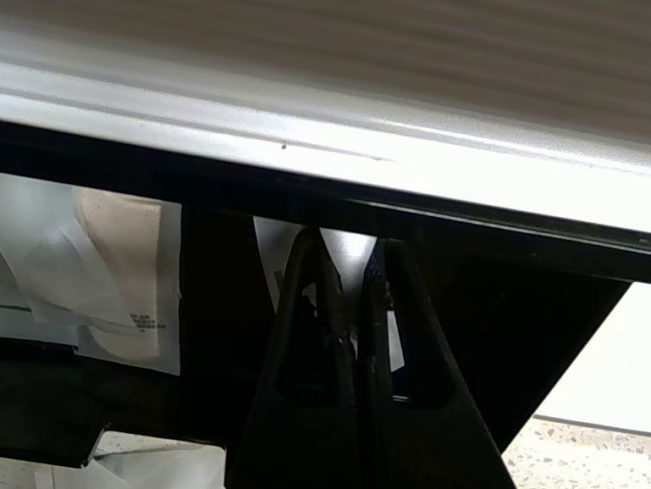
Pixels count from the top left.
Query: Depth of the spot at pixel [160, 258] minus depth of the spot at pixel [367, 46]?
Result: About 8.7 cm.
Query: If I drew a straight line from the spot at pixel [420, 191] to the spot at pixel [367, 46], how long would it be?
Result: About 2.7 cm.
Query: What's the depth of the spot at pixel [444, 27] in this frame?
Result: About 8.1 cm.
